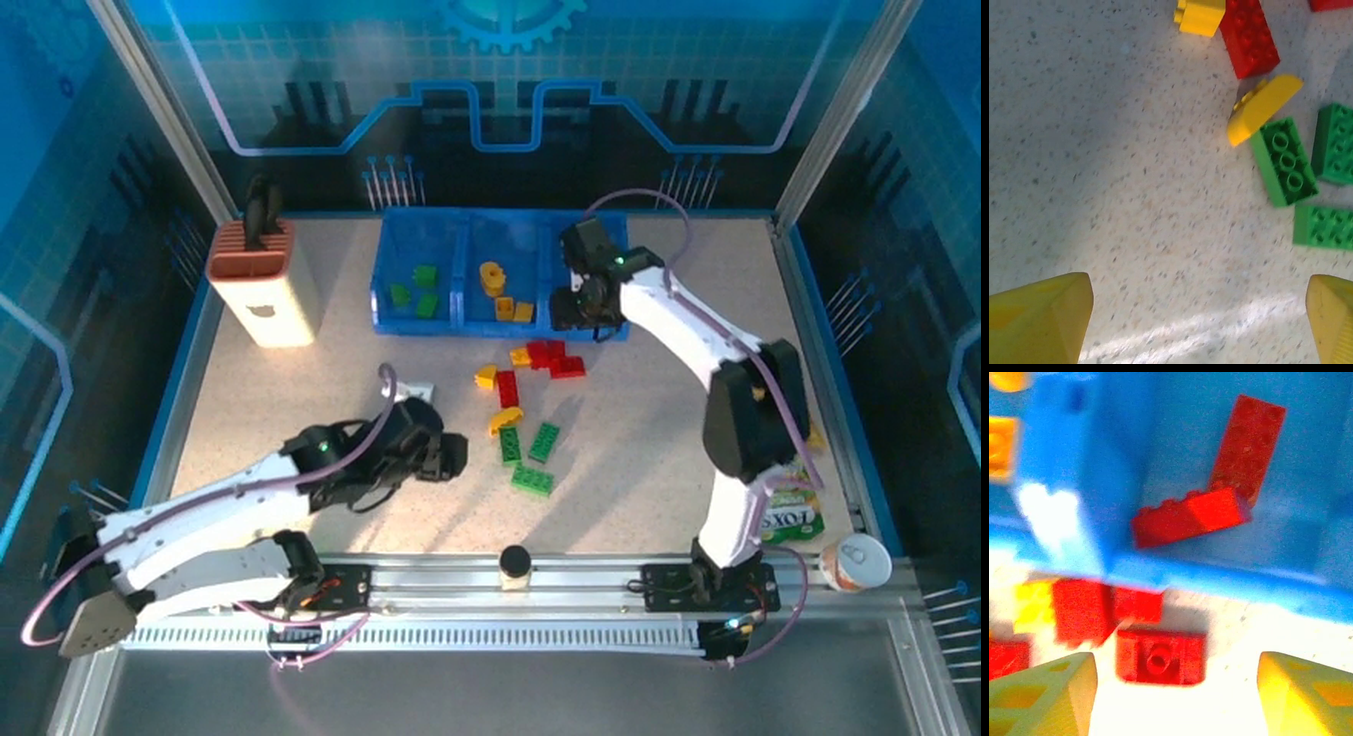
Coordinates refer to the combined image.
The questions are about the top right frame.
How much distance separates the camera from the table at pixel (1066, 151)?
Looks like 20.9cm.
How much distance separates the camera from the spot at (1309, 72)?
Looks like 25.3cm.
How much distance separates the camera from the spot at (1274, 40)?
Looks like 25.1cm.
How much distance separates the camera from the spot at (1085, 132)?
Looks like 21.3cm.
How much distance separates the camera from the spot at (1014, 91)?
Looks like 20.9cm.
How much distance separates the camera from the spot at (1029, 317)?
Looks like 6.7cm.
